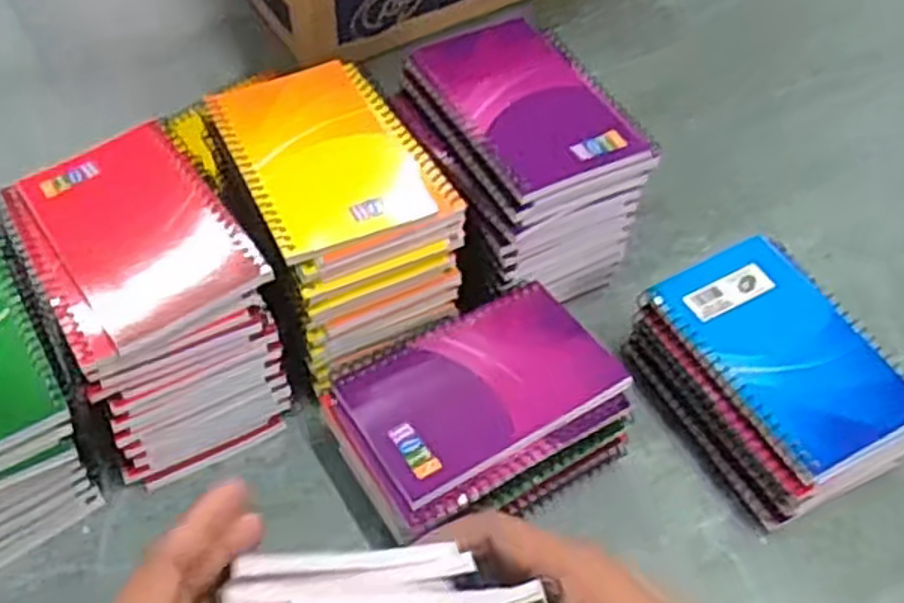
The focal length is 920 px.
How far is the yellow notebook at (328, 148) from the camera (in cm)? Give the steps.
Endpoints: (287, 74), (370, 236)
True span ≈ 9.5 cm
Span in the image = √((370 − 287)² + (236 − 74)²) = 182 px
Depth = focal length × true span ÷ span in the image = 920 × 9.5 ÷ 182 = 48.0 cm
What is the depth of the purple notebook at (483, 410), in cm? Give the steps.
Endpoints: (375, 458), (592, 333)
True span ≈ 12.7 cm
Span in the image = √((592 − 375)² + (458 − 333)²) = 250 px
Depth = focal length × true span ÷ span in the image = 920 × 12.7 ÷ 250 = 46.7 cm
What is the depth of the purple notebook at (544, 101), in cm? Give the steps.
Endpoints: (408, 59), (652, 147)
True span ≈ 14.6 cm
Span in the image = √((652 − 408)² + (147 − 59)²) = 259 px
Depth = focal length × true span ÷ span in the image = 920 × 14.6 ÷ 259 = 51.9 cm
